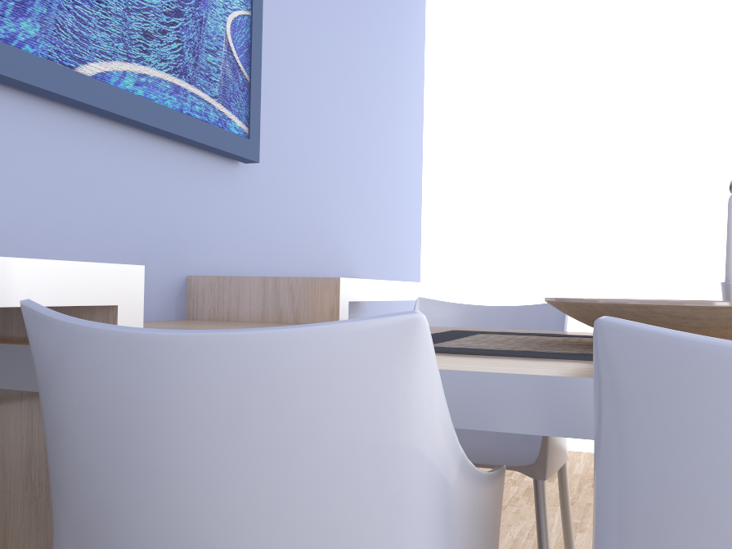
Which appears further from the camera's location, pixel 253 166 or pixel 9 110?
pixel 253 166

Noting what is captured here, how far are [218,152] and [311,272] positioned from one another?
0.78m

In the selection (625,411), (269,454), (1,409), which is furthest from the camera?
(1,409)

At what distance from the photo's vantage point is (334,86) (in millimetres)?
2928

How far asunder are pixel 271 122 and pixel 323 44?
553 mm

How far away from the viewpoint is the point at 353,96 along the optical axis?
3.12m

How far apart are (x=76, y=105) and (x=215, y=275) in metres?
0.70

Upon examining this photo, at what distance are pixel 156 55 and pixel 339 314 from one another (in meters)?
0.78

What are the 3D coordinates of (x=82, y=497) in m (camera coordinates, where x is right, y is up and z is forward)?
(-0.28, -0.22, 0.71)

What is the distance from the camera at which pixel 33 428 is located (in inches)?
44.8

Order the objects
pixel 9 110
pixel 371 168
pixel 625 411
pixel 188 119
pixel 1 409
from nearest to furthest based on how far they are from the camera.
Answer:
pixel 625 411 → pixel 1 409 → pixel 9 110 → pixel 188 119 → pixel 371 168

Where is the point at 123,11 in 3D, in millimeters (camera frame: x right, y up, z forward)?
(-552, 597, 1670)

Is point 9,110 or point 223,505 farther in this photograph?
point 9,110

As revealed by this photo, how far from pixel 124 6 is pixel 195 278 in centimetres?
71

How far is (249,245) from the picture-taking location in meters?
2.33

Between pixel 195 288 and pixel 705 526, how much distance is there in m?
1.67

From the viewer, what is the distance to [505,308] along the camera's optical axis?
82.9 inches

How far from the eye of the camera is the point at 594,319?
1138 mm

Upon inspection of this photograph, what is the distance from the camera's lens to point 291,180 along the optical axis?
259cm

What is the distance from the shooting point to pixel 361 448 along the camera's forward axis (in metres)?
0.61

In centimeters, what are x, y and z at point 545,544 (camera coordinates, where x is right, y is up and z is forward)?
(41, -61, 163)

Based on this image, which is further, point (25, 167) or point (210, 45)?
point (210, 45)

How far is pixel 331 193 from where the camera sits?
2.92m
